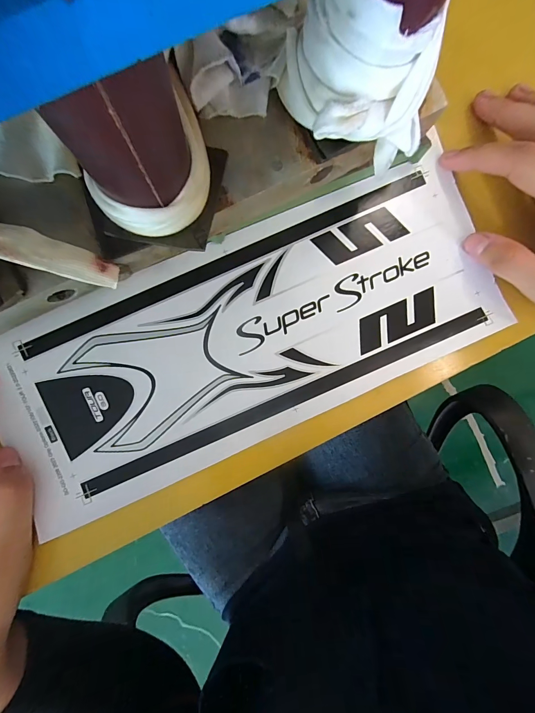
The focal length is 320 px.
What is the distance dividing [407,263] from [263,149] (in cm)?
11.1

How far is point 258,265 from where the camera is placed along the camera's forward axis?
20.1cm

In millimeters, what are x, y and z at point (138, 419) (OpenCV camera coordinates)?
(-78, 38, 192)

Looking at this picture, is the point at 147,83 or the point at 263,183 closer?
the point at 147,83

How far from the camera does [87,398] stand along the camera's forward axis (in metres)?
0.190

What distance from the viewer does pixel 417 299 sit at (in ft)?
0.680

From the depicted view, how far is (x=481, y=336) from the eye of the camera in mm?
204

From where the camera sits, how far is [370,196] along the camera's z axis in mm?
208

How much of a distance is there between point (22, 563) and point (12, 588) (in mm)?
12

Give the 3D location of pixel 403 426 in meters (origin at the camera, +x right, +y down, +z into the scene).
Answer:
(0.182, 0.094, 0.423)

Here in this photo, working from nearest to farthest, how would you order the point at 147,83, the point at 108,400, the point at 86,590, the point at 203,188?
the point at 147,83 < the point at 203,188 < the point at 108,400 < the point at 86,590

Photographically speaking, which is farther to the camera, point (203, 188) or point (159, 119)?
point (203, 188)

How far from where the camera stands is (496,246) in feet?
0.626

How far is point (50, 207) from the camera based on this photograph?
153 mm

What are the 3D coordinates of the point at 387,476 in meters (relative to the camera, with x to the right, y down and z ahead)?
(0.153, 0.155, 0.404)

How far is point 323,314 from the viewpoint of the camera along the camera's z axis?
20.3cm

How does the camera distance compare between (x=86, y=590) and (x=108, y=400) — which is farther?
(x=86, y=590)

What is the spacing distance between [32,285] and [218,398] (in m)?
0.110

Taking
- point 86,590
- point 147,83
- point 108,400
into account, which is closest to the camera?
point 147,83

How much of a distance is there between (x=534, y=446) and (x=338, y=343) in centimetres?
35.6

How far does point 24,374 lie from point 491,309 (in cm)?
29.2

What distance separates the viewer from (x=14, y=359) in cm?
19.0

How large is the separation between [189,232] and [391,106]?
0.101 metres
